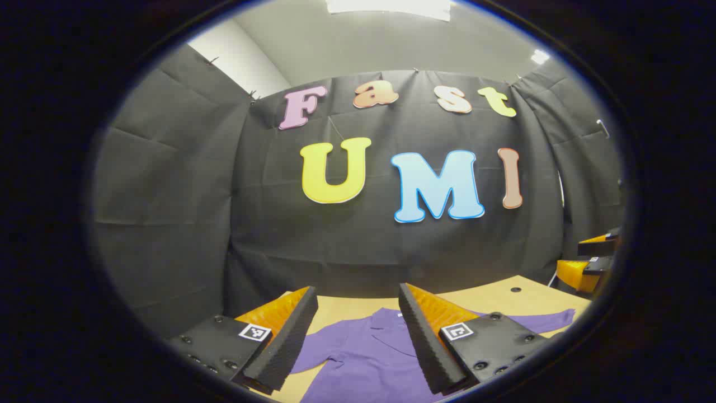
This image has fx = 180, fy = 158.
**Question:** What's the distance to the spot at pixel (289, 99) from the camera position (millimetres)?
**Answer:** I'd say 1031 millimetres.

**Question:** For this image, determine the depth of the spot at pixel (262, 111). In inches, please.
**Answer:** The spot at pixel (262, 111) sits about 41.3 inches away.

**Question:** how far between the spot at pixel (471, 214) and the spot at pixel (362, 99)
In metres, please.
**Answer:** approx 0.959 metres

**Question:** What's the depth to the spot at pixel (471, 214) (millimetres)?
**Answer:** Maybe 677 millimetres.

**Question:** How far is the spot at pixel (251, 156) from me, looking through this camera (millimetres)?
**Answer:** Depth: 984 millimetres.

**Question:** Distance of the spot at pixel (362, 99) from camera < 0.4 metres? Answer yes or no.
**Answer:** No.

